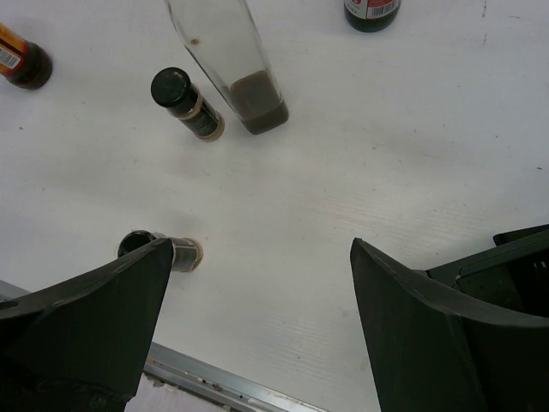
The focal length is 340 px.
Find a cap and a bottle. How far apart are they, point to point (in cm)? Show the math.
Cap: at (172, 92), depth ≈ 31.7 cm
Bottle: at (216, 29), depth ≈ 23.6 cm
Gap across the image ≈ 5.8 cm
Depth gap = 31.7 - 23.6 = 8.1 cm
Distance = √(gap across the image² + depth gap²) = √(5.8² + 8.1²) = 10.0 cm
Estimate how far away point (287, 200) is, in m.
0.385
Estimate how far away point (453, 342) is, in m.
0.066
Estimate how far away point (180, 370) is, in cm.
38.0
